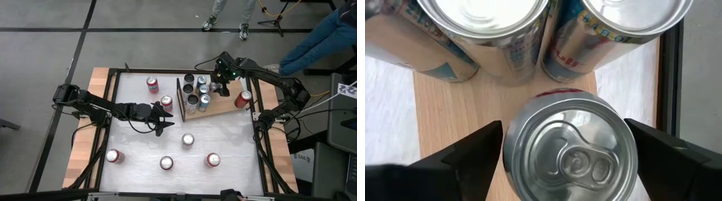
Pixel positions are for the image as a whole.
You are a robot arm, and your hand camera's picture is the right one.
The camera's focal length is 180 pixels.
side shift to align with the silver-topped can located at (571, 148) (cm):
right: 0.2
